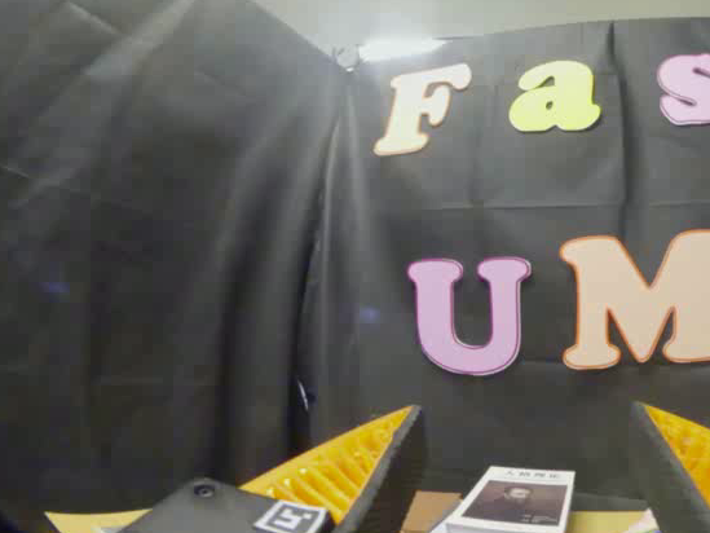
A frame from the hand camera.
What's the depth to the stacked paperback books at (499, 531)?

Approximately 17.9 in.

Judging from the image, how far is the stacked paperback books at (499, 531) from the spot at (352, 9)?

roughly 81.1 in

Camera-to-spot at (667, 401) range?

It's roughly 24.8 in from the lens.

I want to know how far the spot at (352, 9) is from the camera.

The spot at (352, 9) sits about 62.7 in away.

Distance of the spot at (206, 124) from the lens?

Looks like 40.2 in.

